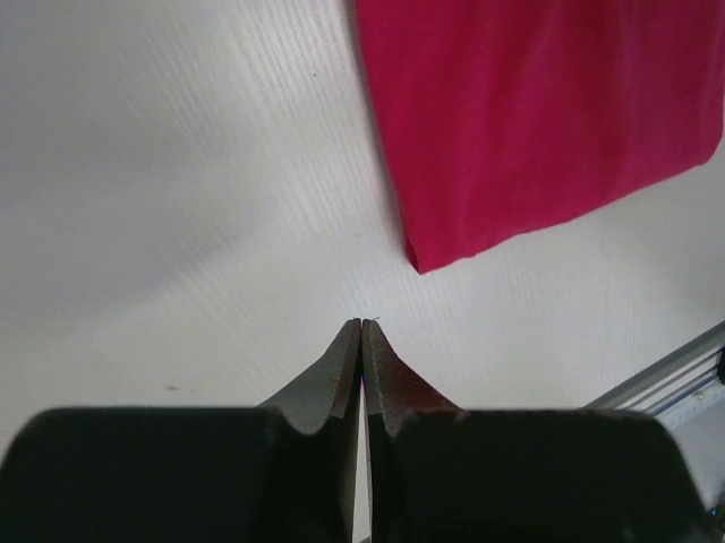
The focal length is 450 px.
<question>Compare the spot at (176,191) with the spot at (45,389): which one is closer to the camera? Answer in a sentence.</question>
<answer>The spot at (176,191) is closest.</answer>
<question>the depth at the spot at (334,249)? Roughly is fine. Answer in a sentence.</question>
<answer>It's about 0.23 meters away.</answer>
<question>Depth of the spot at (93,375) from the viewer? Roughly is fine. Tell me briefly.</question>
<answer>Roughly 0.22 meters.</answer>
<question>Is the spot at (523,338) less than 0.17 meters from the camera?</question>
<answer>No</answer>
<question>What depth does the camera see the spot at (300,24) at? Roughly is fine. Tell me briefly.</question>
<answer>Depth: 0.17 meters.</answer>
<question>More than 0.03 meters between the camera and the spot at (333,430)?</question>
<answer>Yes</answer>
